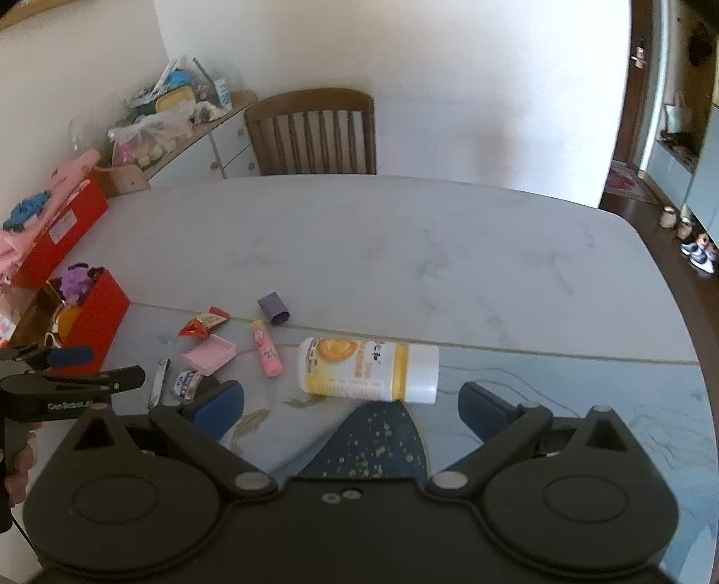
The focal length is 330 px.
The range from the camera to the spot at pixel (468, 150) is 1011 mm.
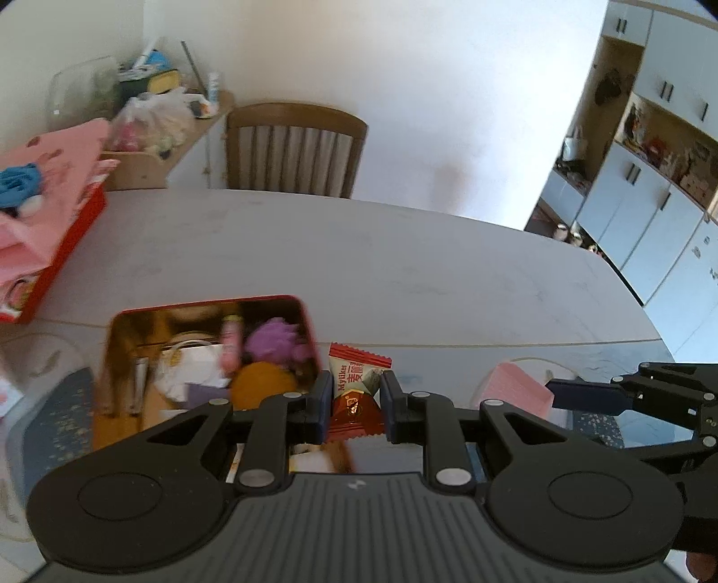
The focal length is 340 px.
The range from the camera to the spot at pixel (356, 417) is 130 mm.
